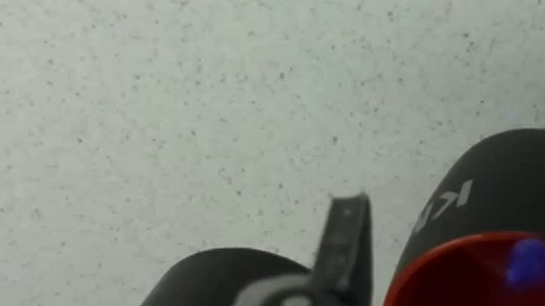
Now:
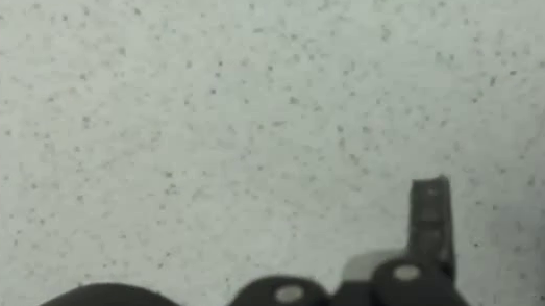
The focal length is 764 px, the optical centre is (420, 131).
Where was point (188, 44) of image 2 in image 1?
out of view
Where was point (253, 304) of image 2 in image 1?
on the gripper
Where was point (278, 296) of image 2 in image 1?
on the gripper
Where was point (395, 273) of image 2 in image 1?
on the gripper
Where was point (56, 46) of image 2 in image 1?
out of view
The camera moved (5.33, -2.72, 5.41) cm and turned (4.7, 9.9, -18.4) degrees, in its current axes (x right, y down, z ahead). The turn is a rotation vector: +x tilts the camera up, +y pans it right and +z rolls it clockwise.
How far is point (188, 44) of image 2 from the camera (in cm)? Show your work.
In image 1: out of view, so can't triangulate
Estimated depth ≈ 22.2 cm
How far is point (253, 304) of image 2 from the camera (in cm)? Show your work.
In image 1: it moves with the camera, so can't triangulate
Estimated depth ≈ 11.4 cm
